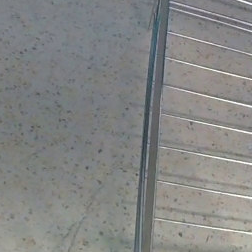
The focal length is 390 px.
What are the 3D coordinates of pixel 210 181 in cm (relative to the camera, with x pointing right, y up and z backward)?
(7.7, -5.0, -35.4)

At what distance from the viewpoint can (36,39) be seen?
363 mm

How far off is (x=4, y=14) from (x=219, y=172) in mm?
249

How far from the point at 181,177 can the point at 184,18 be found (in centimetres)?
18.2

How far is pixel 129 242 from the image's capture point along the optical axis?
0.314 meters

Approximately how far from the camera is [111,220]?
31.7 centimetres

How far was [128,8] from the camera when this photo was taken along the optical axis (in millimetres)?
407

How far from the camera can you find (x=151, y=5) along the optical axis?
418 mm

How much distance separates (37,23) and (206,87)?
0.178 meters

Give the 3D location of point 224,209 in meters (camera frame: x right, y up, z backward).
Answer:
(0.088, -0.074, -0.347)

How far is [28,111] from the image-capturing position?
1.097 feet

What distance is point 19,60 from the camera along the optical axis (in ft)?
1.149

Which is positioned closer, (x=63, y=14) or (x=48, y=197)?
(x=48, y=197)

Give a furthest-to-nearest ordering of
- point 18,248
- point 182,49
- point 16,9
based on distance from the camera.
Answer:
point 182,49
point 16,9
point 18,248

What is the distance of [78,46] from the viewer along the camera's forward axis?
372 millimetres

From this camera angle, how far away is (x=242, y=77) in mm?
412

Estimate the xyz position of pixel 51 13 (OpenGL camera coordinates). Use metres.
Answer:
(-0.073, 0.110, -0.379)

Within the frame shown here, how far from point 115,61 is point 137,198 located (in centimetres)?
13.3

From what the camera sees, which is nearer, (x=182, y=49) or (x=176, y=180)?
(x=176, y=180)

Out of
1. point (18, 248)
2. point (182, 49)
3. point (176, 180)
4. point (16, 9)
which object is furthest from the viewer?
point (182, 49)

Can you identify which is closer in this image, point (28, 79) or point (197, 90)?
point (28, 79)

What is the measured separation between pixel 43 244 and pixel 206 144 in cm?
16.9

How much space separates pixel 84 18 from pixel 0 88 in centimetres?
11.2
